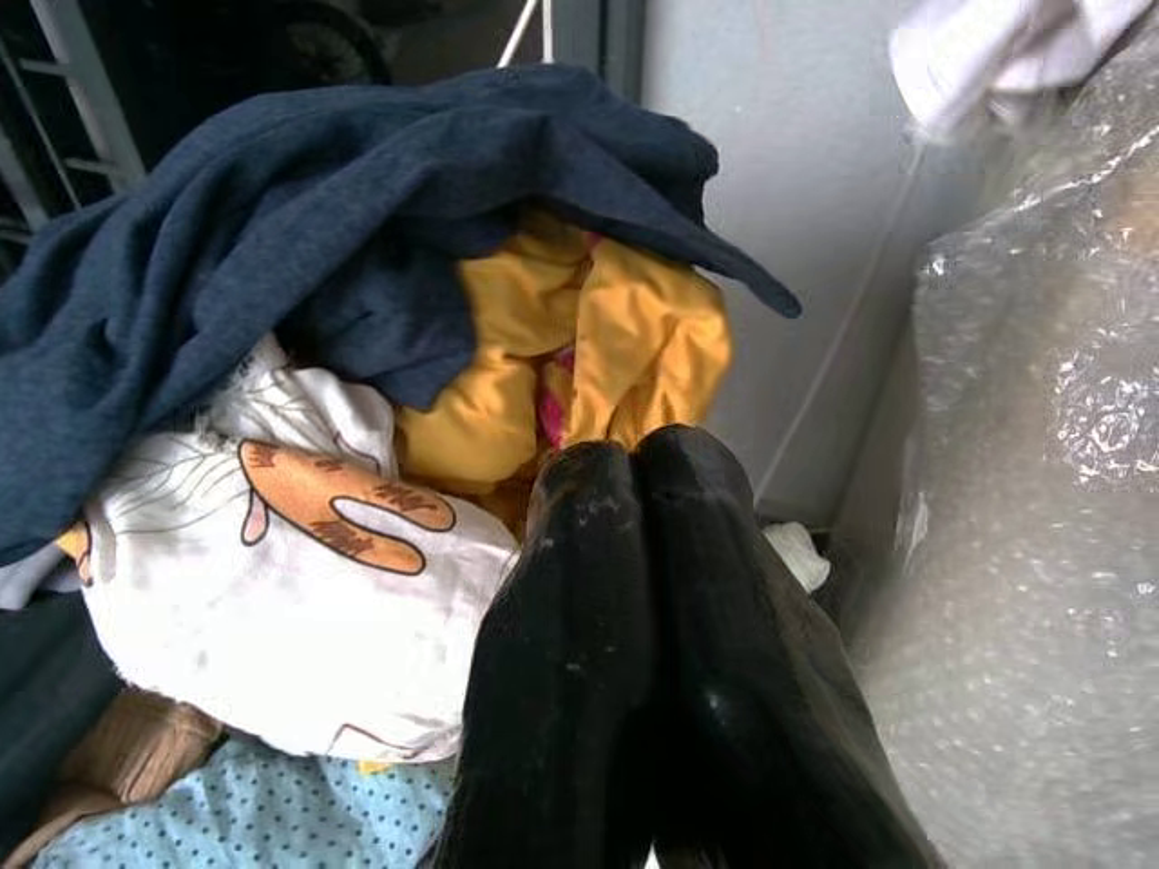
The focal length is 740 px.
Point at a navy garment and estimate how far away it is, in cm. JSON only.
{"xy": [312, 212], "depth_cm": 21.3}
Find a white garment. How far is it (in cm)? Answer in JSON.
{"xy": [283, 589], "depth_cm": 21.9}
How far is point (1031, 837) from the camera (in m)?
0.318
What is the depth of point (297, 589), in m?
0.219
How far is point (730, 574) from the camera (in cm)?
6.5
